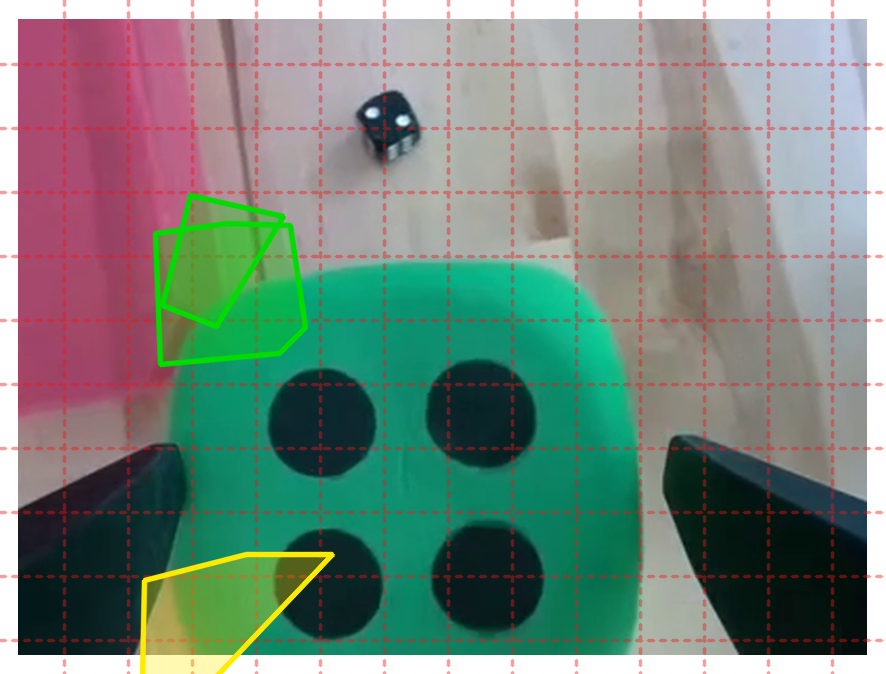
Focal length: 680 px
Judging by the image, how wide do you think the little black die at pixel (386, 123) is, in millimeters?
14mm

